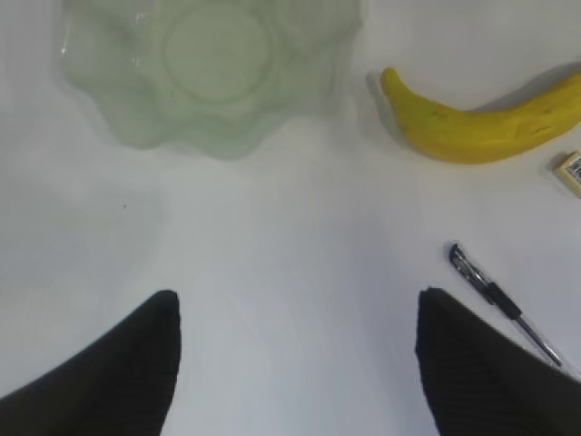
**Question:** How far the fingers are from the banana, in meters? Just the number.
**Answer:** 0.254

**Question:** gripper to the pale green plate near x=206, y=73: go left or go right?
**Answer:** left

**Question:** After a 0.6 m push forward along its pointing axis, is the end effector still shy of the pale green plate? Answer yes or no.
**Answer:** No.

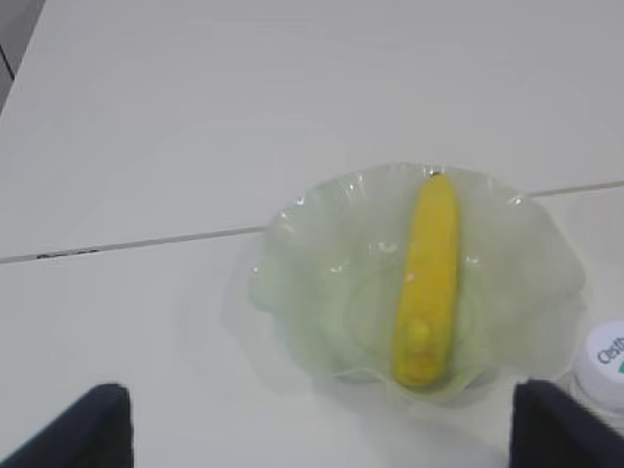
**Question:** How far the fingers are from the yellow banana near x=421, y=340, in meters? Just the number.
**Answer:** 0.289

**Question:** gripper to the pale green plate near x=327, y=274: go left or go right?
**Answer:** right

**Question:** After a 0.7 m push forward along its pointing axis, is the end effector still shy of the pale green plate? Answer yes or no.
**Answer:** No.

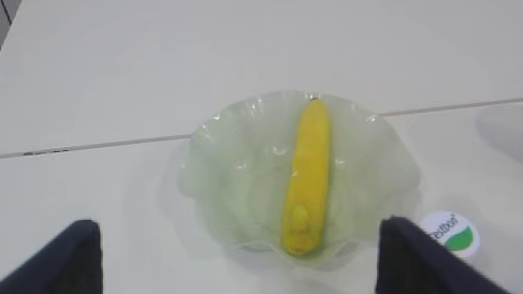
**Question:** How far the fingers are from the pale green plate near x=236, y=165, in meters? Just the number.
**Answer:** 0.435

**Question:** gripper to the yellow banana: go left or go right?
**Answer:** right

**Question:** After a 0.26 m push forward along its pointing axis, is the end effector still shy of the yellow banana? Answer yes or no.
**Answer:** Yes.

